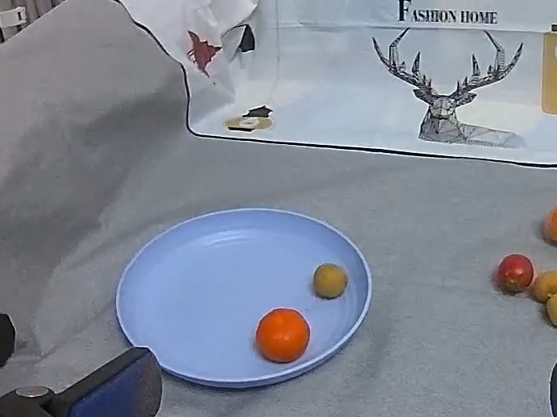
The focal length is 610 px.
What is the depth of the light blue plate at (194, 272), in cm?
46.3
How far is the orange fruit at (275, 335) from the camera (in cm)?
43.3
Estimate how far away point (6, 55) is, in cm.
48.6
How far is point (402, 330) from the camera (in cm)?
44.0
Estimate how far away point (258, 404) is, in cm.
37.8
